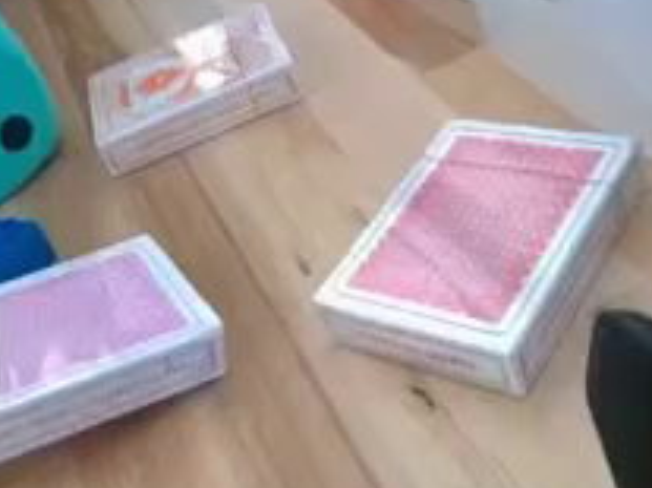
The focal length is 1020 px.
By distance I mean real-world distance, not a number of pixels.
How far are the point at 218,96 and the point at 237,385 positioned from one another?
15.0 cm

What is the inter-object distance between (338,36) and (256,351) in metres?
0.190

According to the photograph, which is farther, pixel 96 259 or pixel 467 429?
pixel 96 259

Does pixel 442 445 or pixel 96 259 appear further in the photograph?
pixel 96 259

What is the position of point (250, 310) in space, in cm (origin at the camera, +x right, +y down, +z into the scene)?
(-2.7, 2.2, 34.8)

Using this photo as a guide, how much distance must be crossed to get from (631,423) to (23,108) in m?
0.385

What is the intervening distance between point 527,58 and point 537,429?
0.514ft

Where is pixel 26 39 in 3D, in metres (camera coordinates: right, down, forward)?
(-0.176, -0.120, 0.578)

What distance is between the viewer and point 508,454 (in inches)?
10.94

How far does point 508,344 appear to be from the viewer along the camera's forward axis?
280mm

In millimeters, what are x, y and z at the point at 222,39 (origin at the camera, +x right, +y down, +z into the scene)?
(-48, -93, 459)

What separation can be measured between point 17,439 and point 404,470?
11.3 cm

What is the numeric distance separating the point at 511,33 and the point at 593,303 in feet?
0.402

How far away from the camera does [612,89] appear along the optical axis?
338 mm

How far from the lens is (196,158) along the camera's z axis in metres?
0.427

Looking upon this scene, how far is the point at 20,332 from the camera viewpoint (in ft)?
1.062

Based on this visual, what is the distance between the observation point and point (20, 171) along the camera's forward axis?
17.75 inches

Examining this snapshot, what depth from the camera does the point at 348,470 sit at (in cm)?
28.9

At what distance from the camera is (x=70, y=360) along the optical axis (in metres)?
0.310

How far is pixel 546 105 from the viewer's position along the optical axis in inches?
15.13

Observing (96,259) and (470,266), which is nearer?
(470,266)
